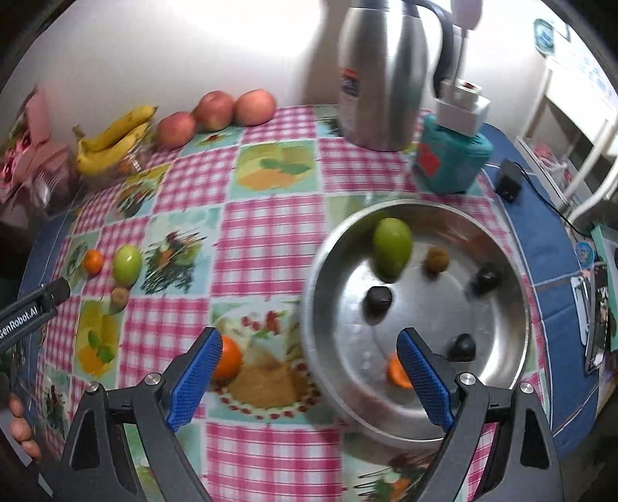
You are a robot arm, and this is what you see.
the teal box observed depth (centimetres): 21.3
object length the green fruit at (393, 241) (centimetres): 5.6
the large orange at (230, 361) observed depth (centimetres): 17.3
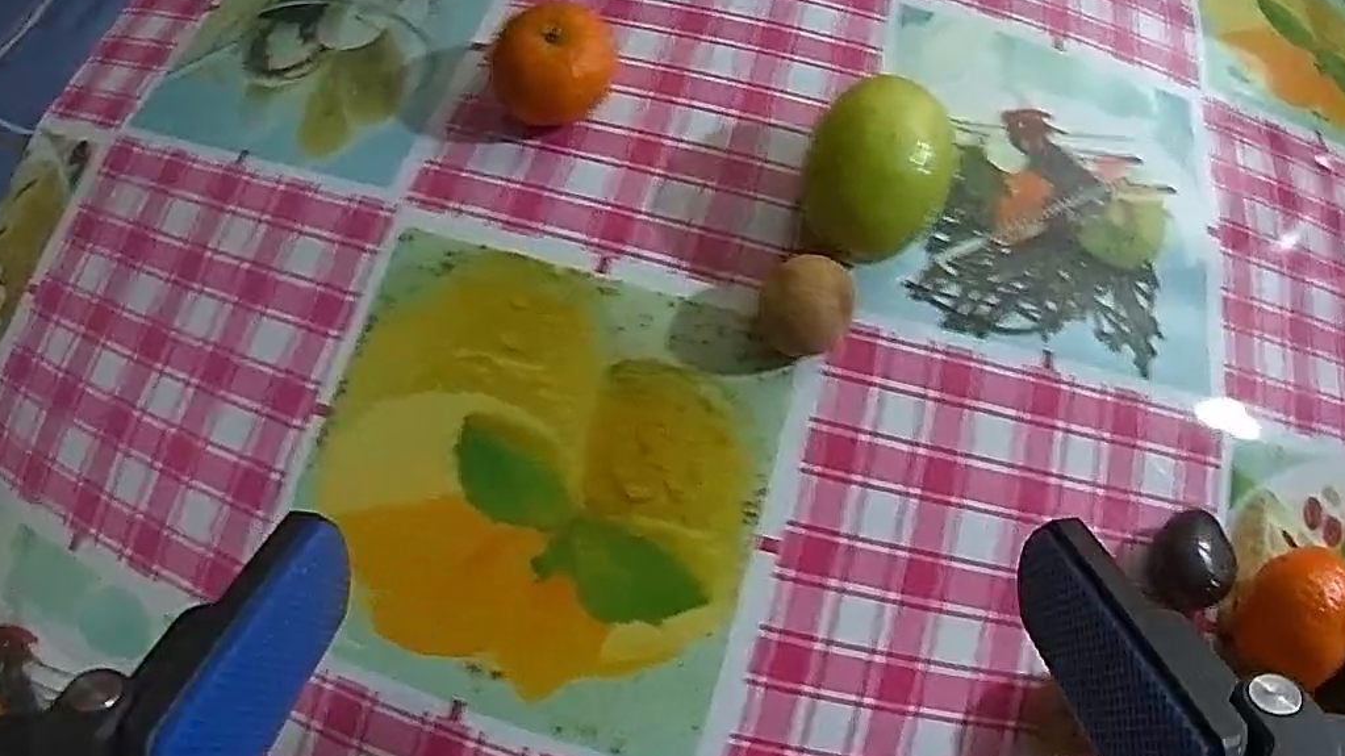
the small brown fruit at (805, 301) observed depth (centimetres): 18.8
the green apple at (877, 171) observed depth (centimetres): 18.9
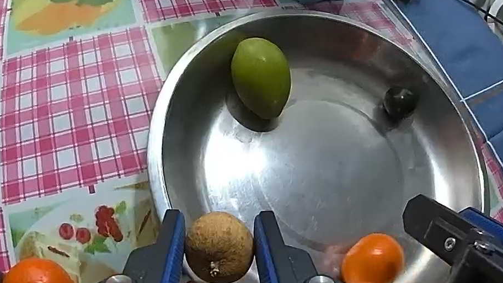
the tangerine at (39, 281) observed depth (centimetres): 13.4
the green fruit at (260, 69) observed depth (centimetres): 20.8
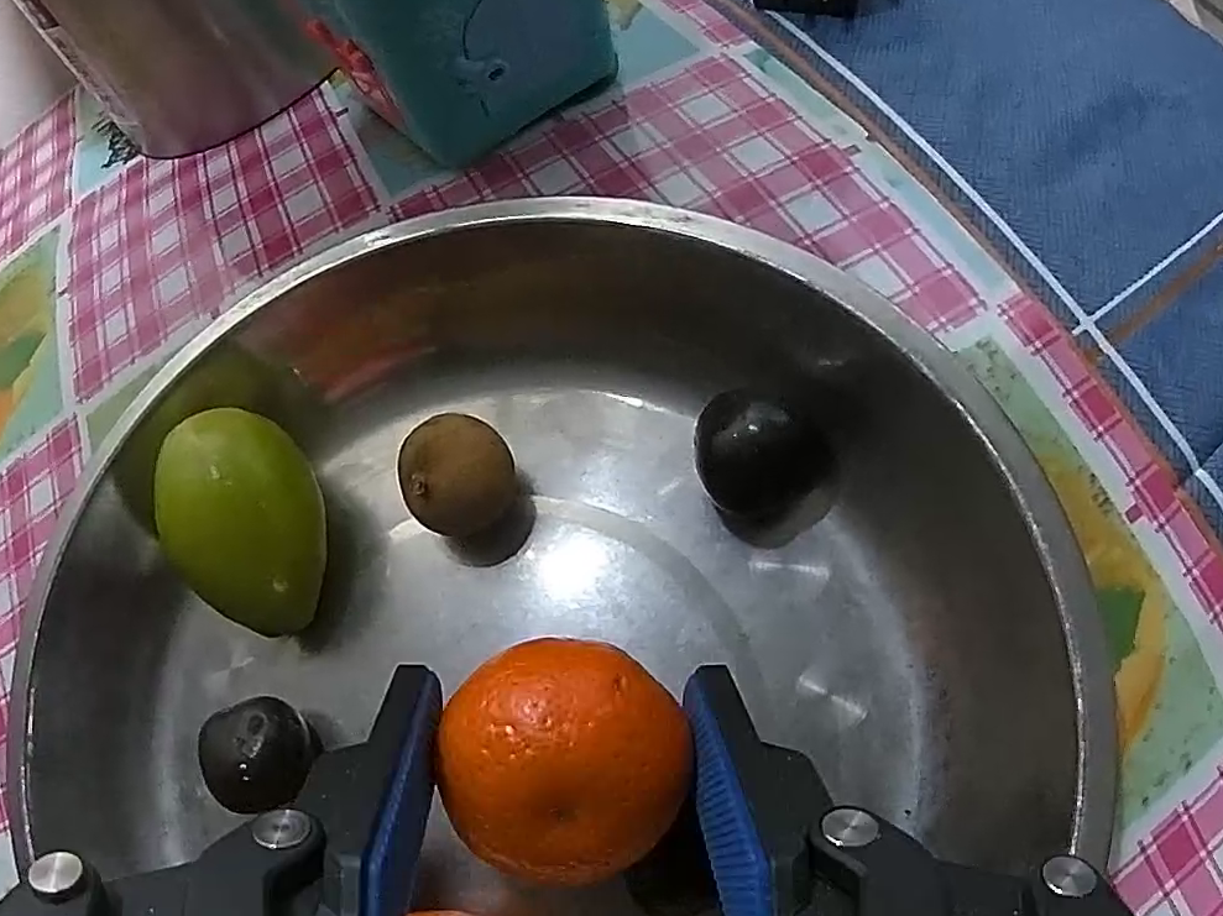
the brown kiwi-like fruit observed depth (centimetres): 15.4
the steel bowl observed depth (centimetres): 13.9
